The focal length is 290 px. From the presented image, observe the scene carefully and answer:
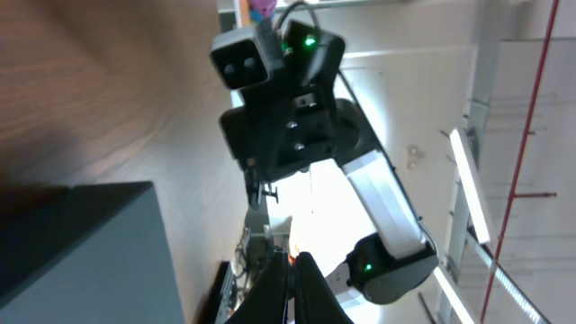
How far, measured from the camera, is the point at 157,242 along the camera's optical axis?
0.937 feet

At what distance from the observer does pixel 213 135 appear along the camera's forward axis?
2.422 feet

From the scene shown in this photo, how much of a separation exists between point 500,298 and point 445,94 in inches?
91.46

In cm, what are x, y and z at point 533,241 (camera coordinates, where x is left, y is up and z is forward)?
(-247.3, -80.6, 294.0)

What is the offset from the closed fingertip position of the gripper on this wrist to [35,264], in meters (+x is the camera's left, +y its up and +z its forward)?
(0.146, -0.025, 0.071)

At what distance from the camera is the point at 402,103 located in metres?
3.248

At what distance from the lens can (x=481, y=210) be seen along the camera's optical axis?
285.3cm

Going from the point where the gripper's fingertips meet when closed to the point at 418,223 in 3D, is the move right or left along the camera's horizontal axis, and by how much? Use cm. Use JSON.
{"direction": "right", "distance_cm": 17.9}

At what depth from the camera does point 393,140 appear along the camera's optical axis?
3419 millimetres

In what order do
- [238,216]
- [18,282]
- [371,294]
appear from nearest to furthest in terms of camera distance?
1. [18,282]
2. [371,294]
3. [238,216]

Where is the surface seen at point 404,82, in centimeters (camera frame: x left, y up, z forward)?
(-124.0, 86.8, 315.7)

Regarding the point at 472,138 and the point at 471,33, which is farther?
the point at 472,138

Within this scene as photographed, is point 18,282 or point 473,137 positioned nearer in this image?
point 18,282

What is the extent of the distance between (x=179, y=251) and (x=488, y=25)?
3.451 metres

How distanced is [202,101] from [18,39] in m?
0.430

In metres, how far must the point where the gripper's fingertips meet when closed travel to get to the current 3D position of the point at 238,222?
0.875

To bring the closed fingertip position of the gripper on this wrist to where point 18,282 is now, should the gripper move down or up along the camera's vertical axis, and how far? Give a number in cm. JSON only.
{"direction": "down", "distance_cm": 2.9}

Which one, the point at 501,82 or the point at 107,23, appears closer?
the point at 107,23

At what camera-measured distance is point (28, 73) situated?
0.248 m

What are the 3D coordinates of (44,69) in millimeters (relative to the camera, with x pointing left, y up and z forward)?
(223, 84, 263)

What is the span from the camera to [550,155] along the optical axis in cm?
262.7

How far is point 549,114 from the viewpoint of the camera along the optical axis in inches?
99.35

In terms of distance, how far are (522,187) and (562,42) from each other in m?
1.315

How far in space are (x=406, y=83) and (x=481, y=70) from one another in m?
0.726

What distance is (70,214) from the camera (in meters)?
0.226

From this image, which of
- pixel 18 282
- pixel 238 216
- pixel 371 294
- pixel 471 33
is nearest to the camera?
pixel 18 282

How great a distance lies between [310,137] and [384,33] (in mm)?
3155
